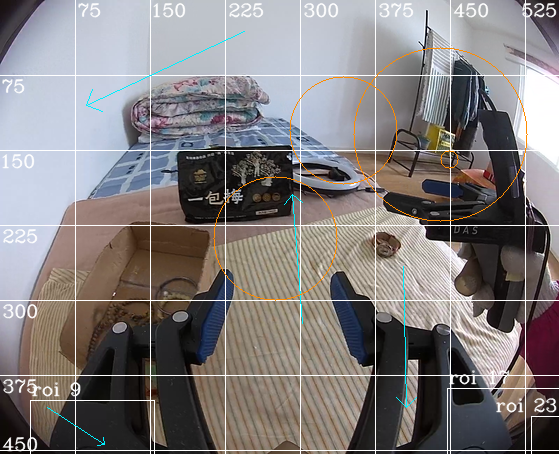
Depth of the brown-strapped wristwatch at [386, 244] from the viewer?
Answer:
38.7 centimetres
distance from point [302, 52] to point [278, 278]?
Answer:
169.7 centimetres
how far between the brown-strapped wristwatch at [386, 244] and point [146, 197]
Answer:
58.3 centimetres
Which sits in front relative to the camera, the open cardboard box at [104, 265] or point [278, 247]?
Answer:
The open cardboard box at [104, 265]
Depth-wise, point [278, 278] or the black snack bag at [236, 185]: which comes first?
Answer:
Point [278, 278]
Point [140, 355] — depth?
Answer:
6.2 centimetres
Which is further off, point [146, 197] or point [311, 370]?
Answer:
Point [146, 197]
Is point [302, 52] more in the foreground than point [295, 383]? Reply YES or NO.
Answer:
NO
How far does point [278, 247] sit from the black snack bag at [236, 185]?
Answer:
15.1 centimetres
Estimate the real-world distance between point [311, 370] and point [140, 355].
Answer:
22.6 centimetres
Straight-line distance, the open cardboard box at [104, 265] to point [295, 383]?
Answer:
32.2 centimetres
